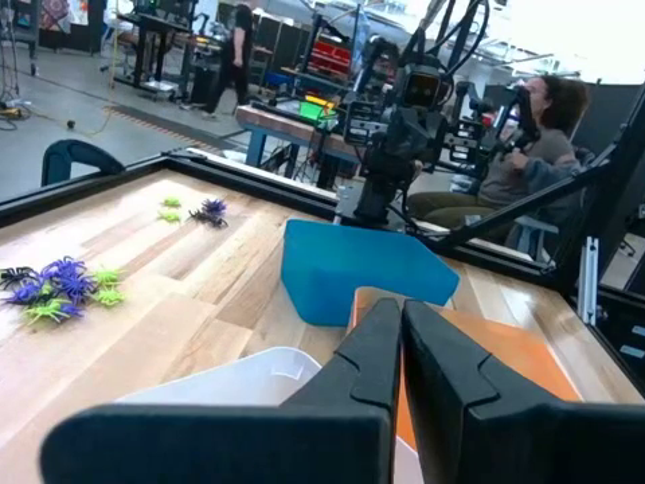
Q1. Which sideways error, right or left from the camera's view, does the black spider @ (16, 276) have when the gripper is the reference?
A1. Left

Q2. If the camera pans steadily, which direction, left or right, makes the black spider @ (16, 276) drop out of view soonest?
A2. Right

